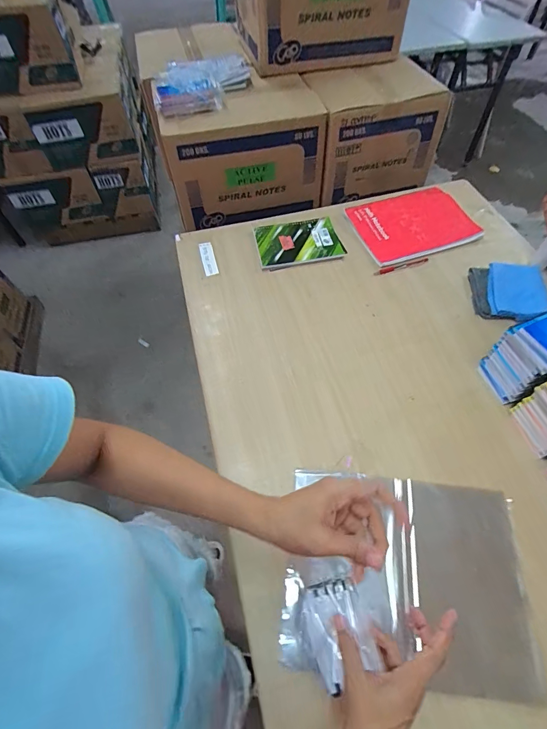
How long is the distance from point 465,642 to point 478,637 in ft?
0.061

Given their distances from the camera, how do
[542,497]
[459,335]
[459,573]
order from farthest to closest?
[459,335] > [542,497] > [459,573]

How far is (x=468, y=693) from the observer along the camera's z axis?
1.467 ft

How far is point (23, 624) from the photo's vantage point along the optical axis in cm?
18.4

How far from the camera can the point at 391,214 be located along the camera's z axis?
0.956m

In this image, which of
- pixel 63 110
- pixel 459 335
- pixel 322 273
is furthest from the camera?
pixel 63 110

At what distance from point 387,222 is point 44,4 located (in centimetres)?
181.2

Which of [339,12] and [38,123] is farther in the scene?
[38,123]

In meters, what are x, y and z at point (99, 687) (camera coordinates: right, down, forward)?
(-0.092, 0.171, 0.192)

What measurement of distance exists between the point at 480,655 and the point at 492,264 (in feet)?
2.461

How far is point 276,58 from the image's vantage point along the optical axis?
1.046 metres

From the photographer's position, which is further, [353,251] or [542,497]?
[353,251]

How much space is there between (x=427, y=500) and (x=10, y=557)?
53.5 cm

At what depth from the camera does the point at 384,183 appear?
1184 mm

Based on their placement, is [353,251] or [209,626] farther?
[353,251]

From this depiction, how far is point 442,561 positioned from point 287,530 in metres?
0.334

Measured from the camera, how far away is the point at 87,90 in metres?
2.073

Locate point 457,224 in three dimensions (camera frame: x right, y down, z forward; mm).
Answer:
(474, -360, 926)

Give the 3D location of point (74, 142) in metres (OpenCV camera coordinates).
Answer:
(-1.084, -1.208, 1.989)

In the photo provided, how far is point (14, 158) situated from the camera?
202.0 cm

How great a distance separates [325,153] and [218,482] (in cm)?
99.5

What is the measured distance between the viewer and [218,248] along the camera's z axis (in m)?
0.918

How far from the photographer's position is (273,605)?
1.739 ft
